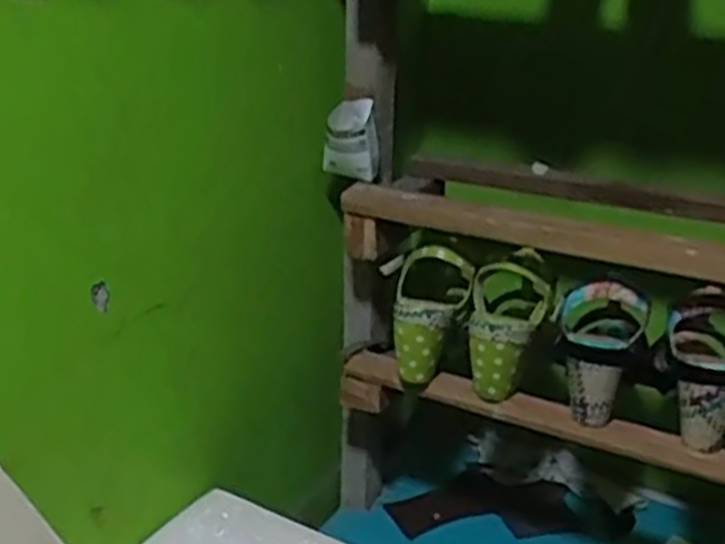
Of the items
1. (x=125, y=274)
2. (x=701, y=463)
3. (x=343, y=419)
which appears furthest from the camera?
(x=343, y=419)

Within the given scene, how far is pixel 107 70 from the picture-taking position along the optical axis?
2.283 feet

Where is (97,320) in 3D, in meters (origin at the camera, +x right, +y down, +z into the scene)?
(-0.224, 0.041, 0.731)

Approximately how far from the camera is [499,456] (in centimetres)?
125.2

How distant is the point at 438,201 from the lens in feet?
2.900

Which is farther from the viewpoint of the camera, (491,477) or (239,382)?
(491,477)

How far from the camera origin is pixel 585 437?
2.911ft

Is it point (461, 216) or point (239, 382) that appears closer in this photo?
point (461, 216)

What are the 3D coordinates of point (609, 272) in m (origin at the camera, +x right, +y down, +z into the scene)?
(0.238, 0.001, 0.859)

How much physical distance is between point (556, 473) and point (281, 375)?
419mm

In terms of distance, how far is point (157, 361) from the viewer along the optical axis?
805 millimetres

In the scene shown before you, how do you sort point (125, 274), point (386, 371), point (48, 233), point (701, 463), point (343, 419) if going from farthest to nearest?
point (343, 419) > point (386, 371) > point (701, 463) > point (125, 274) > point (48, 233)

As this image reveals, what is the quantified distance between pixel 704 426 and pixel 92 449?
55.4 centimetres

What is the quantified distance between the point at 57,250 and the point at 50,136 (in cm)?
9.1

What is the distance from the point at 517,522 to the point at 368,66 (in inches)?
23.55

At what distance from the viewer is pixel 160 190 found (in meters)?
0.781

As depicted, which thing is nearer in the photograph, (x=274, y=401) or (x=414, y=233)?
(x=414, y=233)

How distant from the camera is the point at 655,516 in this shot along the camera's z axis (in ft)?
3.917

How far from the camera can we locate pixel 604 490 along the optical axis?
3.931 feet

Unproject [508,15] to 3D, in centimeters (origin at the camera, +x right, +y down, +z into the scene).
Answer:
(19.5, -34.3, 118.4)

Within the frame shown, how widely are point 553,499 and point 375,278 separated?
1.414 feet

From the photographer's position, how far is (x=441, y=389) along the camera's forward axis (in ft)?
3.100

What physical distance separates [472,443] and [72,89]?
82.0cm
